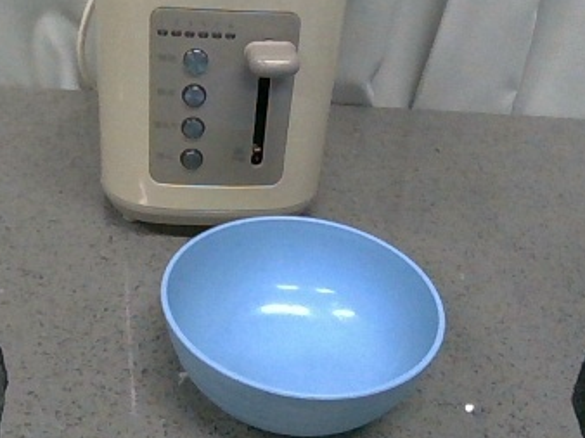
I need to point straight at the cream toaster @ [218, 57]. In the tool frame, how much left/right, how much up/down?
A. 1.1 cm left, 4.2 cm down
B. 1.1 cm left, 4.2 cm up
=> A. 1.1 cm left, 4.2 cm down
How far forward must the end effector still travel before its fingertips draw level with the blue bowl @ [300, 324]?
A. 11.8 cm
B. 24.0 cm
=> B. 24.0 cm
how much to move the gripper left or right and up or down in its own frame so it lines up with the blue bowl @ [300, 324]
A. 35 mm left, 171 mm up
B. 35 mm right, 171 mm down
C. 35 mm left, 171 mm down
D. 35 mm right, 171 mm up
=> B. 35 mm right, 171 mm down
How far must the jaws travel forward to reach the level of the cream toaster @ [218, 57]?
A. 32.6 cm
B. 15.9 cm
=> A. 32.6 cm
